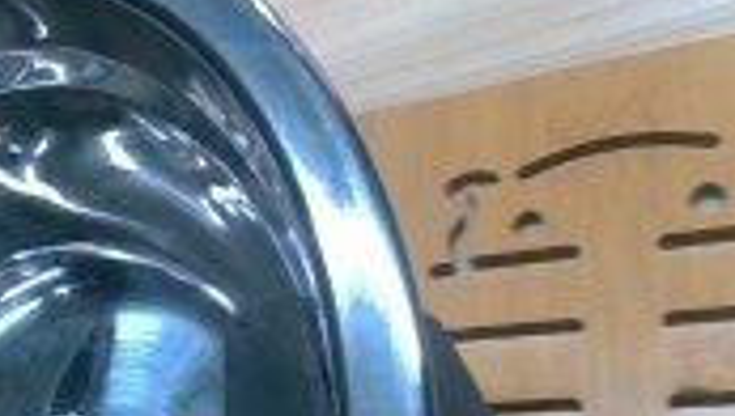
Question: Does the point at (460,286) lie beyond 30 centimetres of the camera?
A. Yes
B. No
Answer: B

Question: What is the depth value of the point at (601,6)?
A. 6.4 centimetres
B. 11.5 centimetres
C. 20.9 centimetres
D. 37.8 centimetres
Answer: C

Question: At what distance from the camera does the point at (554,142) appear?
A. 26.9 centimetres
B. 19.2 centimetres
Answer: B

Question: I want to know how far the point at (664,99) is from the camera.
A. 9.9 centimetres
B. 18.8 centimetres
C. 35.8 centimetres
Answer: B

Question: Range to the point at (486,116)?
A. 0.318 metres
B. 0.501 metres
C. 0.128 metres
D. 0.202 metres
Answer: D

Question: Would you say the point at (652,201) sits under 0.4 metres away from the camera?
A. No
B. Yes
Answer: B

